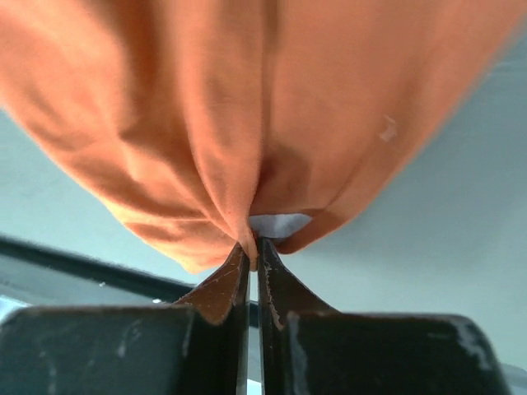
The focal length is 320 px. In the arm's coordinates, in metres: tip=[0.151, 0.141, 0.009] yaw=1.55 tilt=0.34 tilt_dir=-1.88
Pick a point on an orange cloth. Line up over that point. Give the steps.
Orange cloth: pixel (202, 115)
Where the gripper would land: (257, 238)
Error right in the image ≈ -0.020 m
Error up in the image ≈ 0.061 m
Image right, in the arm's axes = (cos(yaw), sin(yaw)) = (cos(1.55), sin(1.55)) = (0.021, 1.000)
Image up, in the arm's axes = (-sin(yaw), cos(yaw)) = (-1.000, 0.021)
Move = error right · image right + error up · image up = -0.020 · (0.021, 1.000) + 0.061 · (-1.000, 0.021) = (-0.061, -0.019) m
New position = tip + move = (0.151, 0.141) + (-0.061, -0.019) = (0.090, 0.122) m
Distance to move = √((-0.061)² + (-0.019)²) = 0.064 m
Lined up before the move (within 0.02 m)? 0.064 ≥ 0.02, so no
